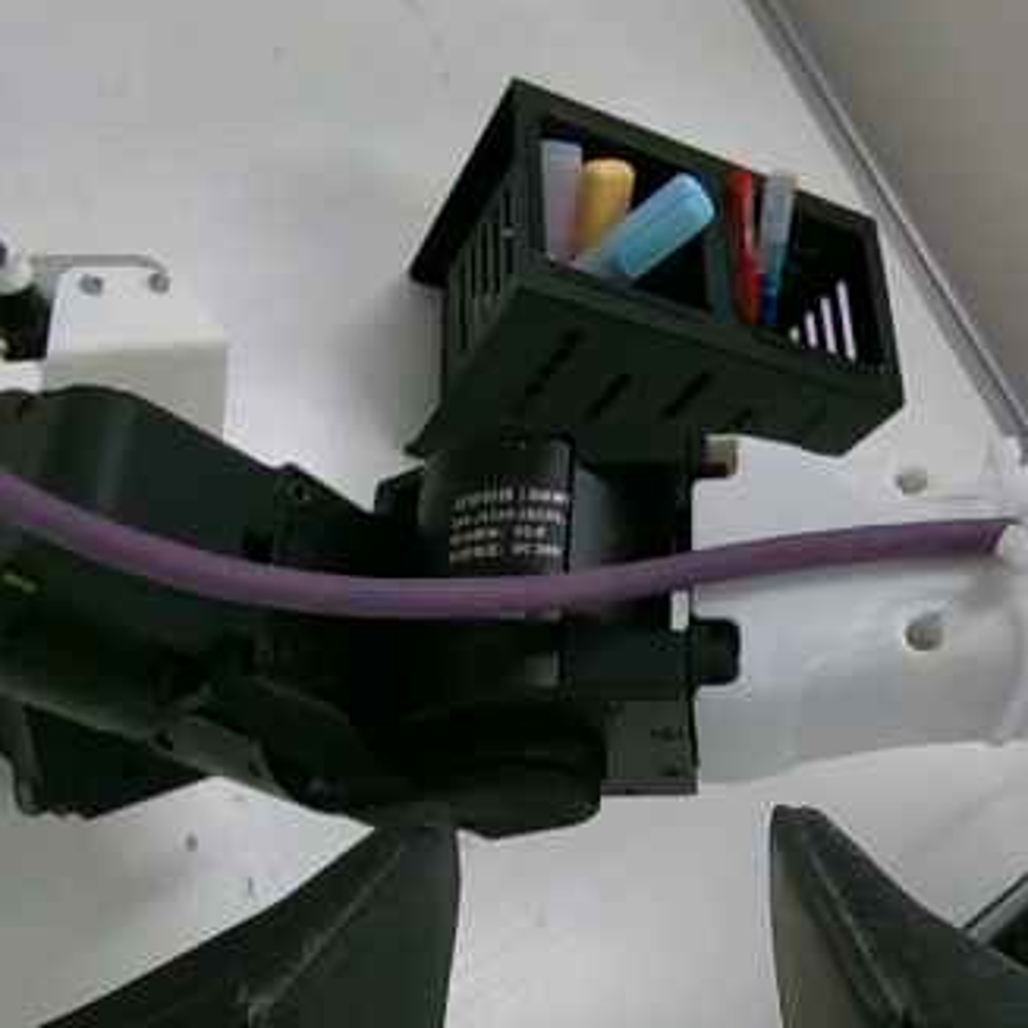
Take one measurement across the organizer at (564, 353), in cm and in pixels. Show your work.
True size ≈ 22.5 cm
Edge pixels: (410, 268), (881, 268)
Apparent size = 881 - 410 = 471 px
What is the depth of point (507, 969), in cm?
50.2
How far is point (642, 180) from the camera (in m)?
0.530
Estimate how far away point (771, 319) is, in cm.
59.0
